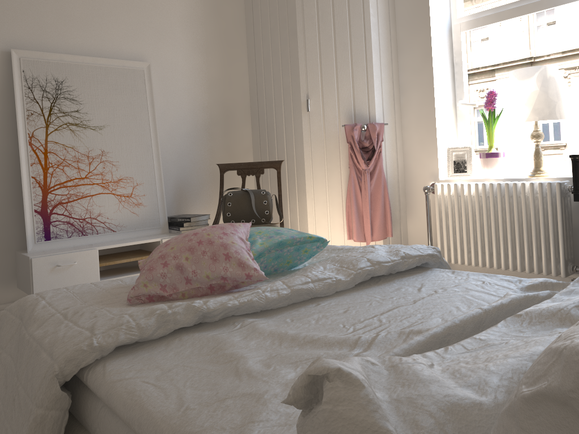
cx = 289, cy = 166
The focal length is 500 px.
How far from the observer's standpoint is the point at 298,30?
3518 millimetres

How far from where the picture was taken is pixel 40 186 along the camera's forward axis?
9.38 feet

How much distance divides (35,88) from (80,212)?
77 cm

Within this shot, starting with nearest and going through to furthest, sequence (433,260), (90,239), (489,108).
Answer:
(433,260)
(90,239)
(489,108)

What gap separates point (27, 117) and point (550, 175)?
308 cm

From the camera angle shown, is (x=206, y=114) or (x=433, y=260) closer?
(x=433, y=260)

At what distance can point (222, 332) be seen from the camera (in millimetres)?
1079

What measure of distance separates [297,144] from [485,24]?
1.52m

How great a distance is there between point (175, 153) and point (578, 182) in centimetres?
249

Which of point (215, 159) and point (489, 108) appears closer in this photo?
point (489, 108)

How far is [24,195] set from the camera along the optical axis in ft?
9.16

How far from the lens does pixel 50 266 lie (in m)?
2.67

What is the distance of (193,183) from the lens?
11.9 feet

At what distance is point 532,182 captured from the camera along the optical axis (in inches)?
111

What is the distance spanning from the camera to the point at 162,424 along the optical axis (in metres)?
0.73

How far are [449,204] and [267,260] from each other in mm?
1976

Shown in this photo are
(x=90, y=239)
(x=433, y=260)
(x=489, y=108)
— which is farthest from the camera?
(x=489, y=108)

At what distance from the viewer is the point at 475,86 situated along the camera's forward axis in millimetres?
3481

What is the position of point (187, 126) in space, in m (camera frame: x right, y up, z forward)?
(-0.74, 0.29, 3.61)

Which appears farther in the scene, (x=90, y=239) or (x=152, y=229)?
(x=152, y=229)

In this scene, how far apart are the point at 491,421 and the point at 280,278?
101cm

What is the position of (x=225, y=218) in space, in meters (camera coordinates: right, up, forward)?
(-0.40, -0.32, 3.14)

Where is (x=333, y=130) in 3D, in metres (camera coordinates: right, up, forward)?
(0.31, 0.25, 3.50)
